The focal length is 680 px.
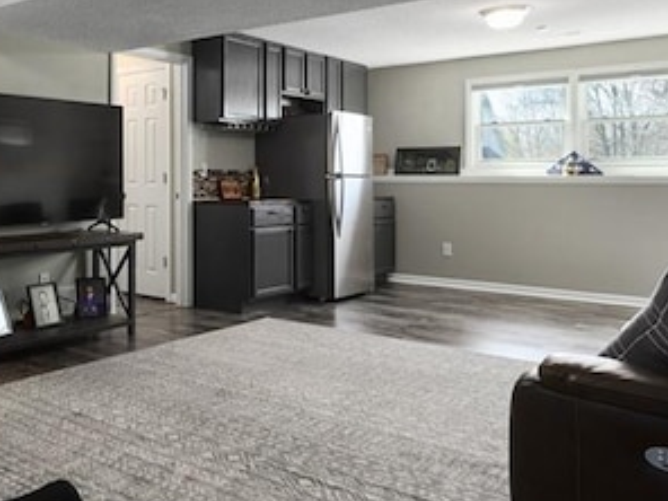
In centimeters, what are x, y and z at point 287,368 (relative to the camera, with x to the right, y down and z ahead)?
(-29, 66, 401)

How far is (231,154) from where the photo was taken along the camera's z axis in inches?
253

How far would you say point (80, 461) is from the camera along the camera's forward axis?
8.39 feet

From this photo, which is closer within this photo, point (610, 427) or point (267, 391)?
point (610, 427)

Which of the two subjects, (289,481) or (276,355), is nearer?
(289,481)

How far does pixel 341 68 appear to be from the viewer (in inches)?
287

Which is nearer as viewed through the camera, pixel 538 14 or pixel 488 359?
pixel 488 359

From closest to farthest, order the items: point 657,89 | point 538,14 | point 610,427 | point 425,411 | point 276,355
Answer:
point 610,427 → point 425,411 → point 276,355 → point 538,14 → point 657,89

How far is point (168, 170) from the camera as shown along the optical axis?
580 centimetres

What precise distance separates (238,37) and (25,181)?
238 centimetres

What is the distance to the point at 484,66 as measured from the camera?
7.25m

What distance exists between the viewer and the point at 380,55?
7.03 m

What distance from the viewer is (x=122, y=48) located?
467 cm

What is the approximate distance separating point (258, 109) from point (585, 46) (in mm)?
3136

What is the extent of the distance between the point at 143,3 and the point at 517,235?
4.69 meters

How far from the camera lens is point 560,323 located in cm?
578

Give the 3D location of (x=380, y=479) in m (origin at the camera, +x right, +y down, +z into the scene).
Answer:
(0.14, 0.81, 2.64)

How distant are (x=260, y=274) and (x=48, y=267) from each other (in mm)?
1876

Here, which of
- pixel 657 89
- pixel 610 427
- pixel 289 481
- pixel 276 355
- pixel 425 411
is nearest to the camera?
pixel 610 427

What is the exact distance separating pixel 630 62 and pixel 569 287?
82.4 inches

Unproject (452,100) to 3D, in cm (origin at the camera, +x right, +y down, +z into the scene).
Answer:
(118, -159, 747)

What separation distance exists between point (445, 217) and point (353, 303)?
1.69 meters

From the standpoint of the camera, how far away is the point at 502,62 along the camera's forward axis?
7.18 m
